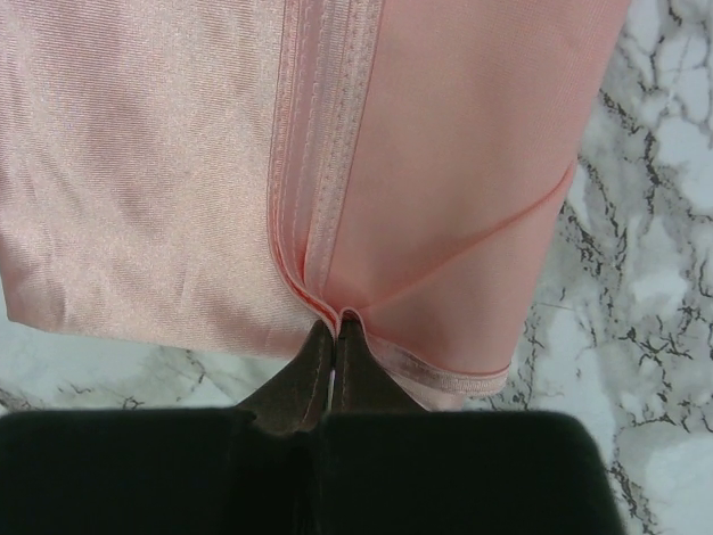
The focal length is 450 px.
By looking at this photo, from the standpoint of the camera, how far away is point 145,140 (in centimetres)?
13.5

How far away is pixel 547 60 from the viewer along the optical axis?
0.372ft

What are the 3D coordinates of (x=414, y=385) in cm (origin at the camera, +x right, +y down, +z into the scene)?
(1.9, 3.9, 14.9)

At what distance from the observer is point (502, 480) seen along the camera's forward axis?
30 millimetres

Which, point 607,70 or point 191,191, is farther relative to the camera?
point 191,191

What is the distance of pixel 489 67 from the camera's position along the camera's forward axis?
11.7 cm

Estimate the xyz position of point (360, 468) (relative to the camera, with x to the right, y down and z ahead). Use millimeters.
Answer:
(0, 14, 31)

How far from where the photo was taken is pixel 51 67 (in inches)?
5.15

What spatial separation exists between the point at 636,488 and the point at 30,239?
0.248 metres

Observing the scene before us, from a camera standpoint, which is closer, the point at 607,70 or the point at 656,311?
the point at 607,70

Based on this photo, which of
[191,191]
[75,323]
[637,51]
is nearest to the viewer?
[637,51]

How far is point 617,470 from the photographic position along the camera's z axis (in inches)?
6.89

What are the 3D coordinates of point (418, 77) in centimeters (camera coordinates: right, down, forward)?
(1.7, -5.1, 12.0)

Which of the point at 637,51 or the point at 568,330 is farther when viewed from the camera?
the point at 568,330

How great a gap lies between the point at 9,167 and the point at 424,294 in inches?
5.43

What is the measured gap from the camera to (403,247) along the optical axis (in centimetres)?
13.7

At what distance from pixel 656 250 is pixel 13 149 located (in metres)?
0.203

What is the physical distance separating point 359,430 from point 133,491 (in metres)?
0.016

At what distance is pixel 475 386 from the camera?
0.147 metres

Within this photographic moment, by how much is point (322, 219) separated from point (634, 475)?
0.526 feet

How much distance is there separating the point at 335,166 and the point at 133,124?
62mm

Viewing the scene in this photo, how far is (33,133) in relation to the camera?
0.452 ft

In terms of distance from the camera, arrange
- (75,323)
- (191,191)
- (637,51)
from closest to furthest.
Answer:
(637,51), (191,191), (75,323)
